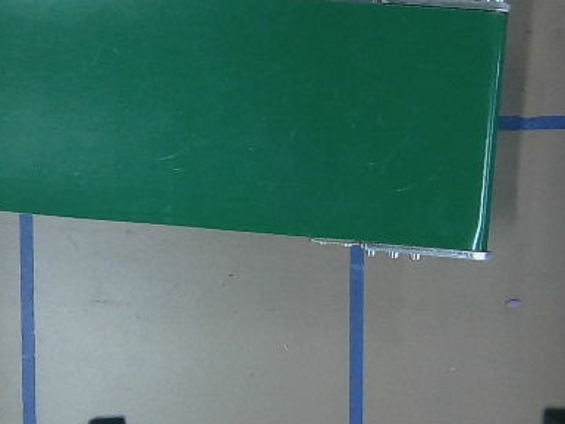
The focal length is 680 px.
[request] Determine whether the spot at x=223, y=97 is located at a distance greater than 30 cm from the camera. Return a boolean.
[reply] true
